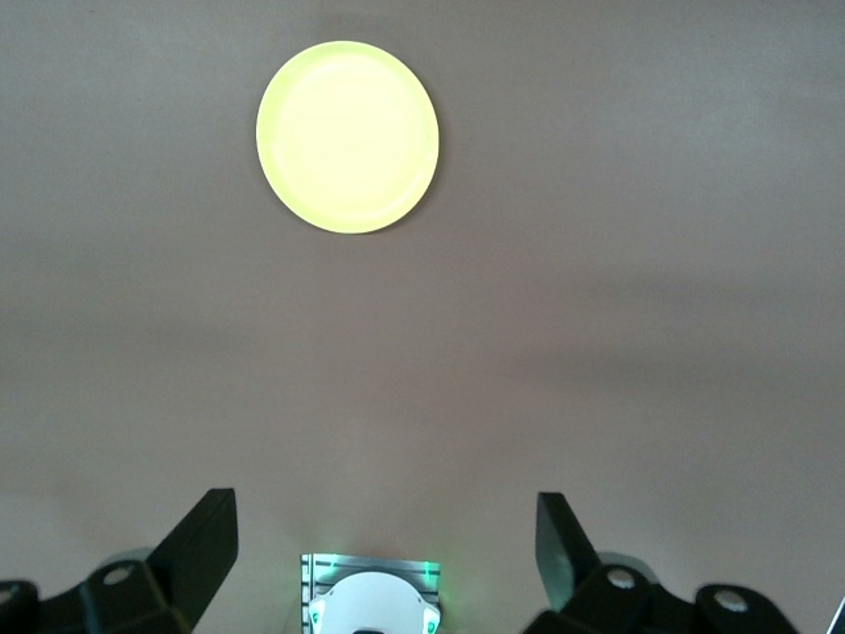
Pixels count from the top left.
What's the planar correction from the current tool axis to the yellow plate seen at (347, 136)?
Left 6.6 cm / up 20.4 cm.

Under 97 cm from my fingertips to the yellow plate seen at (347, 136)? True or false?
True.

